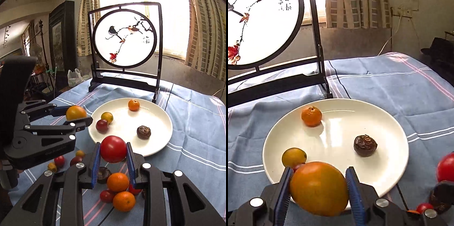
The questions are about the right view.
- the mandarin @ (311,116) physical width: 4.4 centimeters
- dist the small yellow fruit @ (293,157) to the mandarin @ (311,116): 11.3 centimeters
- the blue striped cloth @ (416,93) vs the mandarin @ (311,116) nearer: the mandarin
- the dark wrinkled fruit @ (365,145) grip opening: 4.1 centimeters
